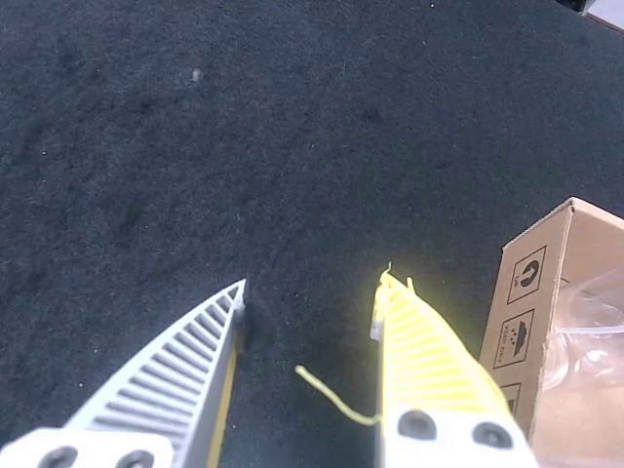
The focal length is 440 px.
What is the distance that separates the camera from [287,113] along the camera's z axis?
243mm

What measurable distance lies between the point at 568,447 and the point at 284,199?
17.1 centimetres

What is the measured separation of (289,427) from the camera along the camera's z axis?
18.2 cm

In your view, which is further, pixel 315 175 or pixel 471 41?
pixel 471 41

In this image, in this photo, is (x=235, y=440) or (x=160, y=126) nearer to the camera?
(x=235, y=440)

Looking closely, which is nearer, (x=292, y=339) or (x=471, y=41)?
(x=292, y=339)

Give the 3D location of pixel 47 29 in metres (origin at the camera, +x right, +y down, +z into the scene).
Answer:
(-0.137, -0.107, 0.240)

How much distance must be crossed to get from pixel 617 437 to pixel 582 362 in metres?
0.036

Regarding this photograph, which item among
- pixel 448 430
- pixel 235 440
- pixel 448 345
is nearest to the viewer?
pixel 448 430

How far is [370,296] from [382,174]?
6.9 centimetres

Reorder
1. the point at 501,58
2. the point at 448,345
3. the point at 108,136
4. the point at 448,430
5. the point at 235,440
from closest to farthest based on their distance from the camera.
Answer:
the point at 448,430
the point at 448,345
the point at 235,440
the point at 108,136
the point at 501,58

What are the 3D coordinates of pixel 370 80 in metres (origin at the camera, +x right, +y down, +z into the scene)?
(0.042, -0.086, 0.262)

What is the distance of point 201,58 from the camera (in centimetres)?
24.7

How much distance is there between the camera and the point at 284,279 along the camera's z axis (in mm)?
207

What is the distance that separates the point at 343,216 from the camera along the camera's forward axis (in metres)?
0.225

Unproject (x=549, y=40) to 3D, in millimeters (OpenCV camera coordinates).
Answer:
(169, -126, 301)

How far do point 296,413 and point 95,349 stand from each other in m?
0.087

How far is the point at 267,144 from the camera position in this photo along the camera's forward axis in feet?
0.768

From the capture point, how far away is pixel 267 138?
0.235m

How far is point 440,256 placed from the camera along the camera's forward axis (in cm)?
22.6

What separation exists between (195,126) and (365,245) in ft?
0.352

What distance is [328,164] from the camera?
0.236m

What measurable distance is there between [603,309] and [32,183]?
0.915 ft
